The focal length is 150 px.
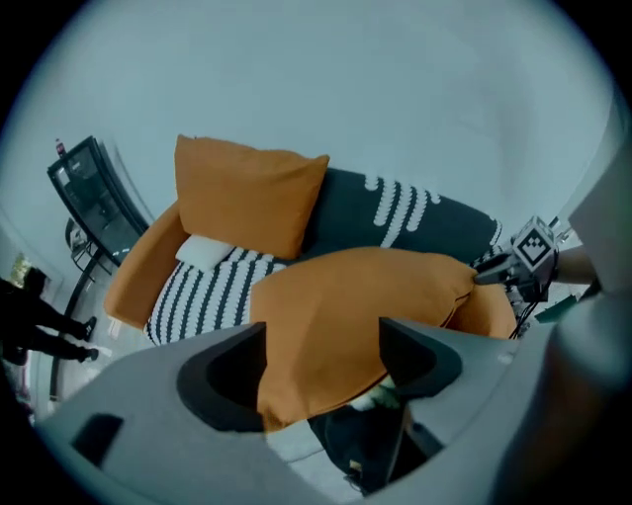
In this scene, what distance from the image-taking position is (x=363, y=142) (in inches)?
16.02

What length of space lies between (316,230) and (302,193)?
0.20 m

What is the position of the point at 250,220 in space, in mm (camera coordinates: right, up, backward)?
(-202, 98, -436)

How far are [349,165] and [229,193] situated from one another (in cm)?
40.0

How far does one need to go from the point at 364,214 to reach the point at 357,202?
0.06 meters

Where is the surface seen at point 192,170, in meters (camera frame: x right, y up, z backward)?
(-0.372, 0.246, -0.341)

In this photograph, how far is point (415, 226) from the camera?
1.656 feet

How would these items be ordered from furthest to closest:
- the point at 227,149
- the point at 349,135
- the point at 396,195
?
1. the point at 396,195
2. the point at 349,135
3. the point at 227,149

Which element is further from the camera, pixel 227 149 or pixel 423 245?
pixel 423 245

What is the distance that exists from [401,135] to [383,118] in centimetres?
8.1

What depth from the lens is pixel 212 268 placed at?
480mm

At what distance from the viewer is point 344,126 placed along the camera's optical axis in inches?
14.88

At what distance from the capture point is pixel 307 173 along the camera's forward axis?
14.45 inches

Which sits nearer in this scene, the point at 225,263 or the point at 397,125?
the point at 397,125

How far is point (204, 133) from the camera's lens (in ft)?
1.33

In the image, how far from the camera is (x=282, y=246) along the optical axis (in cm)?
49.7

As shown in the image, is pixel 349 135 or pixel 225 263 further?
pixel 225 263

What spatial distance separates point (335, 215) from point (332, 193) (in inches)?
3.27

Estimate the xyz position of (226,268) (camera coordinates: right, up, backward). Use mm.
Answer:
(-326, -58, -500)

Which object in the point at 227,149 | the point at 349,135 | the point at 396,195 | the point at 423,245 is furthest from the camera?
the point at 423,245

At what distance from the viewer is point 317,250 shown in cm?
60.1

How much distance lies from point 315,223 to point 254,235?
0.22 metres

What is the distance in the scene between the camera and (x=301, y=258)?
1.866 ft
